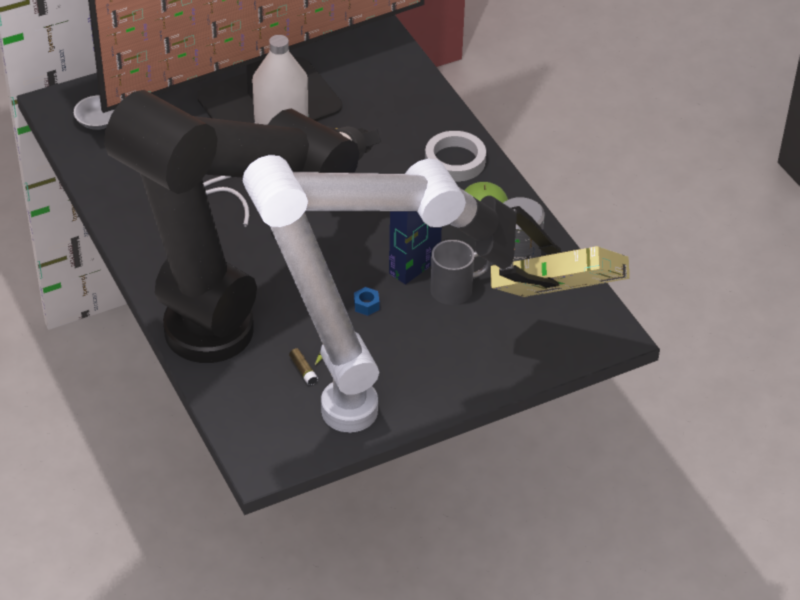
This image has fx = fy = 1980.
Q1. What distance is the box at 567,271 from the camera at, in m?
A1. 2.91 m from the camera.

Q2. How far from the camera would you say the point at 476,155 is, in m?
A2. Its depth is about 3.40 m.

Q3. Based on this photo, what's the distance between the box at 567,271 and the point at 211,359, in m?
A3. It comes to 0.57 m.

